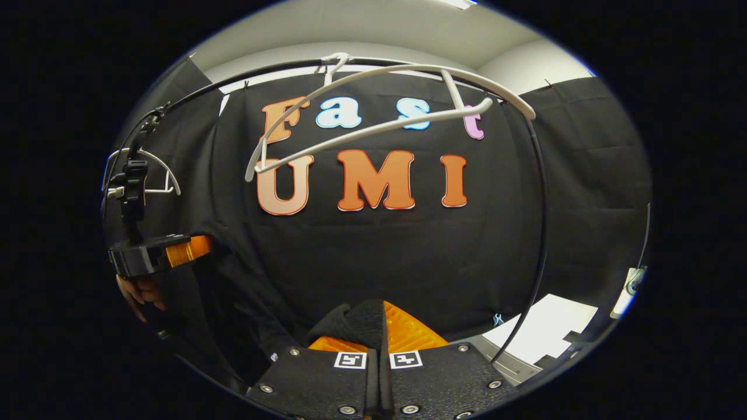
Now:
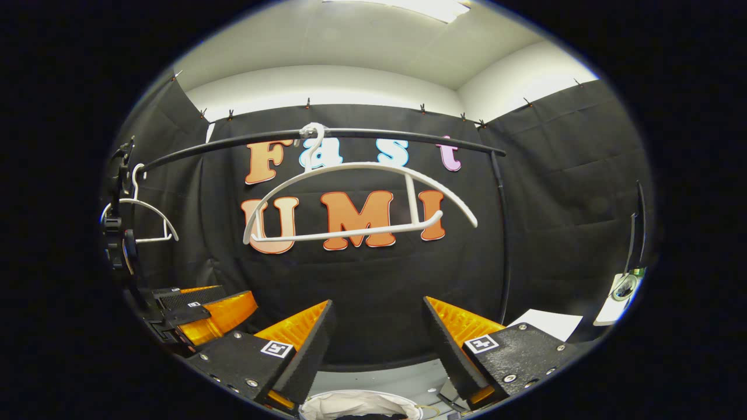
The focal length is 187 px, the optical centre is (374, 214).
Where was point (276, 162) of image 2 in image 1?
[292, 123]
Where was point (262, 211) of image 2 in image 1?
[275, 170]
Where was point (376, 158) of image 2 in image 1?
[396, 120]
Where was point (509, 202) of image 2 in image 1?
[532, 178]
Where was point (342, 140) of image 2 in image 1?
[361, 102]
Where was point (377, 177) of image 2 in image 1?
[397, 137]
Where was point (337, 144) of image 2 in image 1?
[355, 106]
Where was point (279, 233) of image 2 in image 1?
[291, 192]
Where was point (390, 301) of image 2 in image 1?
[405, 271]
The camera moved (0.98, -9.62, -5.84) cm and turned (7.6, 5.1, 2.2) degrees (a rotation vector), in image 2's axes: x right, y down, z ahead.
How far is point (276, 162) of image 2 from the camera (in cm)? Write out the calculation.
In image 1: (292, 123)
Lens distortion: too large to triangulate
Estimated depth ≈ 94.1 cm
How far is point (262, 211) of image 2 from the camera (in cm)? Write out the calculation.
In image 1: (275, 170)
Lens distortion: too large to triangulate
Estimated depth ≈ 85.3 cm
